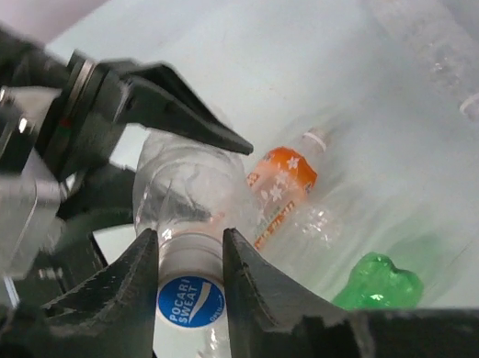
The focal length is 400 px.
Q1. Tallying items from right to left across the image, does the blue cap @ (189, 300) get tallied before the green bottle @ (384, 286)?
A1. No

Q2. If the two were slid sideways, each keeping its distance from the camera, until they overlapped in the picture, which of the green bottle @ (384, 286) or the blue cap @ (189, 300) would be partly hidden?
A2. The green bottle

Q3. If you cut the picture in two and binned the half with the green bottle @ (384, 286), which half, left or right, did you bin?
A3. Right

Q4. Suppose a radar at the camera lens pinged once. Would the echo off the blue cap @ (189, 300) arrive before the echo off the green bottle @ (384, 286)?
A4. Yes

